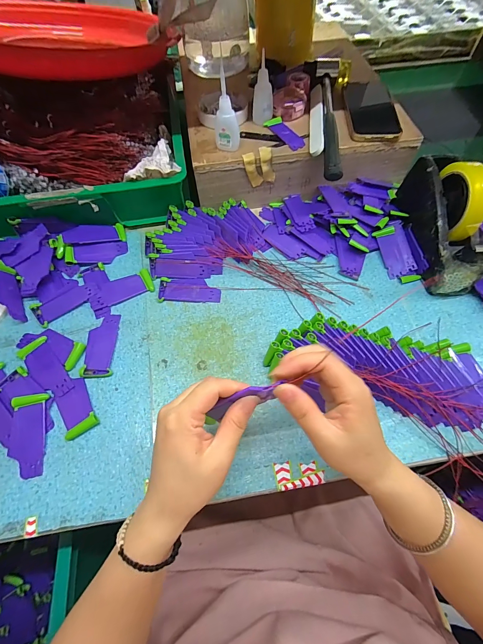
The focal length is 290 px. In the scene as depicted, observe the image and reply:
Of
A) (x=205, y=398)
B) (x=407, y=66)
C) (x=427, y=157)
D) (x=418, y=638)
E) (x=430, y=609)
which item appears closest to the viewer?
(x=205, y=398)

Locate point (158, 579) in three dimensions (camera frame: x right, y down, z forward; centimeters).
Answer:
(-6.6, 20.7, 23.3)

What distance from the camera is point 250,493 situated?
310 mm

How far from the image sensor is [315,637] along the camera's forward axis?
26.4cm

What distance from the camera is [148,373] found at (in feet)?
1.214

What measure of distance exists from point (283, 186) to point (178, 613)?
0.632 m

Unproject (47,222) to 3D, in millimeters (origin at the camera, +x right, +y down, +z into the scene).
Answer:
(-309, -158, 462)

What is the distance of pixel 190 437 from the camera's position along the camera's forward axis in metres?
0.213

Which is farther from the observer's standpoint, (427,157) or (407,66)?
(407,66)

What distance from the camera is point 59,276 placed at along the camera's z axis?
0.434 m

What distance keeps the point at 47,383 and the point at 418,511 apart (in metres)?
0.411

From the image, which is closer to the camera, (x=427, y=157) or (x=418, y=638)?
(x=418, y=638)

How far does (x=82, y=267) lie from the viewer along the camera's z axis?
1.449 feet

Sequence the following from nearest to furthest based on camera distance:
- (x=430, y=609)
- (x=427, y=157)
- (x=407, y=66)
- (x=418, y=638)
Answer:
(x=418, y=638)
(x=430, y=609)
(x=427, y=157)
(x=407, y=66)

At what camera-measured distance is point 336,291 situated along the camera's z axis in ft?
1.377

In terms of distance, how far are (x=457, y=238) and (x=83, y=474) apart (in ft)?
1.765

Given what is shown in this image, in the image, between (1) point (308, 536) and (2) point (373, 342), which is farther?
(1) point (308, 536)

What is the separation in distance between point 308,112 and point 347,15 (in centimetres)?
61.4

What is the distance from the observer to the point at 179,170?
42.1 cm

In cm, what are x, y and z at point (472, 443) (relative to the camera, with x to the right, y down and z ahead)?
(25.7, 13.5, 32.3)

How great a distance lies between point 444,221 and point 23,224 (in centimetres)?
61.5

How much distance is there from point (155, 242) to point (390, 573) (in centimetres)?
55.6

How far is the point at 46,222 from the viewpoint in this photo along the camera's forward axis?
460 mm
